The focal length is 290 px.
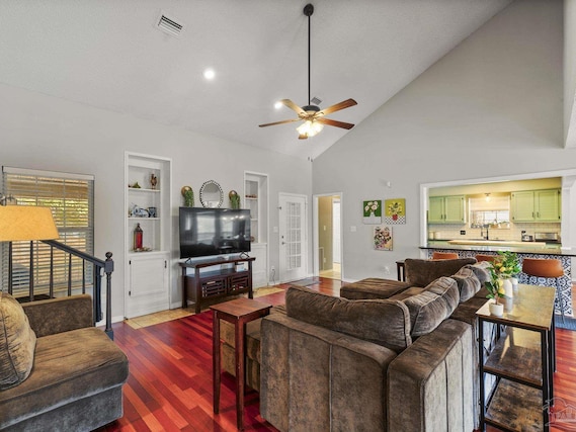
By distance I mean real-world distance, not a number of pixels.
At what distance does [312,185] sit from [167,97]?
4064 mm

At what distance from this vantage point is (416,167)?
5.70 m

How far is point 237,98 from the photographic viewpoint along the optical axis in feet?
14.6

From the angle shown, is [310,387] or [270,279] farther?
[270,279]

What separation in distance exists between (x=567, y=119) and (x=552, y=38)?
1.73m

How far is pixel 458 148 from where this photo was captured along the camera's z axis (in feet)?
17.3

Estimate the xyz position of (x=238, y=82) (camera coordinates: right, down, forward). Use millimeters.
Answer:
(-724, -1928, 4151)

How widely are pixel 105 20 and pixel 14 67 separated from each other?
115 cm

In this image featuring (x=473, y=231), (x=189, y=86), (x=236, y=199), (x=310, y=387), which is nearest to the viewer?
(x=310, y=387)

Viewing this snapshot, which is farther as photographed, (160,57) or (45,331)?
(160,57)

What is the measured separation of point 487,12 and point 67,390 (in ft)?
22.7

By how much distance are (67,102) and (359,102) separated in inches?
187

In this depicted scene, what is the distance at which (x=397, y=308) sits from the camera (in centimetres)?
152

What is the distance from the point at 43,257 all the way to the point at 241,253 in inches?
119

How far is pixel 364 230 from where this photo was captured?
6.32 m

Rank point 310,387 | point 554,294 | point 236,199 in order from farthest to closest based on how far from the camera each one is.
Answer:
point 236,199, point 554,294, point 310,387

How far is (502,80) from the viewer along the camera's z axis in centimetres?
482

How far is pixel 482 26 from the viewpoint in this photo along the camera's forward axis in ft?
16.3

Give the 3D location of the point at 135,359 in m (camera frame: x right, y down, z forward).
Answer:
(-1.56, 1.47, 2.88)

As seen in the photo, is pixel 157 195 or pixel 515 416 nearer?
pixel 515 416

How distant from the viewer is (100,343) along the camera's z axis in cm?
207

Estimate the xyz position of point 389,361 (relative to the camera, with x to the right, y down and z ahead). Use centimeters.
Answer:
(47, 69, 139)

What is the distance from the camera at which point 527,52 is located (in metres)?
4.62
